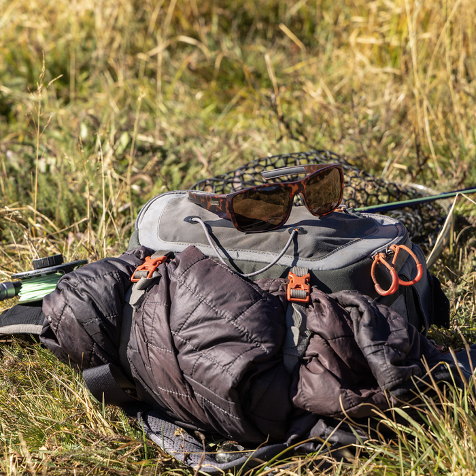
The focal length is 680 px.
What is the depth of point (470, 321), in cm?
71.7
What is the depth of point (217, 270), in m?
0.601
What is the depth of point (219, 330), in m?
0.565
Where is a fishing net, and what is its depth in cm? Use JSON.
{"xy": [353, 191], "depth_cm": 87.7}
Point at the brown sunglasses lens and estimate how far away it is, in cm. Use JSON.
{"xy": [261, 208], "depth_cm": 64.6}
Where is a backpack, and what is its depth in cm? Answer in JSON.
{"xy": [308, 247], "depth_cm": 62.2}
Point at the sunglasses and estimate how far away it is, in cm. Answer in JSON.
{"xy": [277, 198], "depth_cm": 64.7}
